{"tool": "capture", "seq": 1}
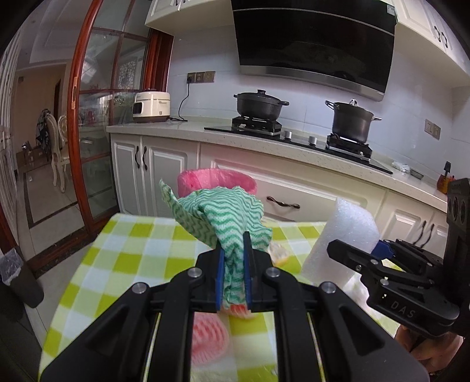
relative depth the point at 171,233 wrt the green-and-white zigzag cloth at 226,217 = 30 cm.
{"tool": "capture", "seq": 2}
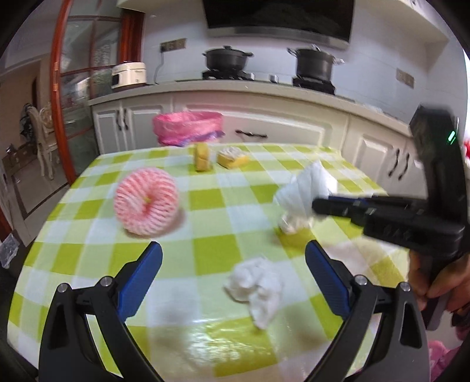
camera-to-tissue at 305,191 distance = 18 cm.
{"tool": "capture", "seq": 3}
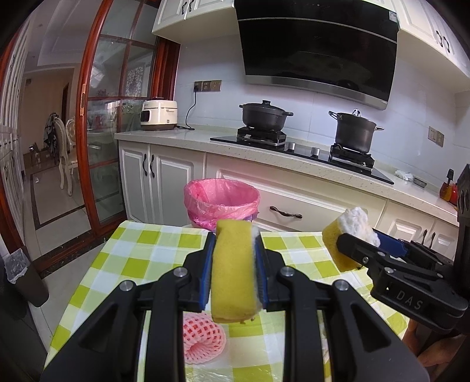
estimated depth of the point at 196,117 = 136 cm.
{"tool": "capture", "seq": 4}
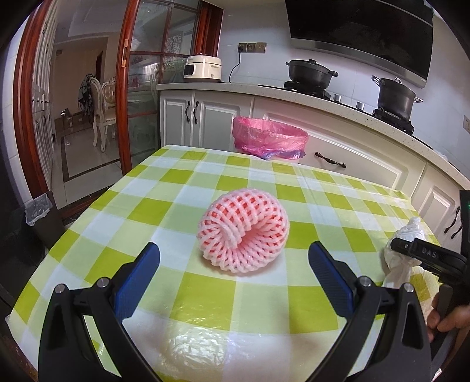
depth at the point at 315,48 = 80 cm.
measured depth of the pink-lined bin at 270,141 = 47 cm.
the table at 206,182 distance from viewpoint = 34 cm.
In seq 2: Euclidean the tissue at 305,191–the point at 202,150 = 25 cm.
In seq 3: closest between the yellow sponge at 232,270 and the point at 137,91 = The yellow sponge at 232,270.
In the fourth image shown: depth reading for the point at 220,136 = 89 cm.
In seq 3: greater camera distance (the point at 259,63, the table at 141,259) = The point at 259,63.
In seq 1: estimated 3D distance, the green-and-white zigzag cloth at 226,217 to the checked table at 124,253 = 33 cm.
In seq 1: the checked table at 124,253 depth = 32 cm.
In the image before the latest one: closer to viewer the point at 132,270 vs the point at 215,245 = The point at 215,245.
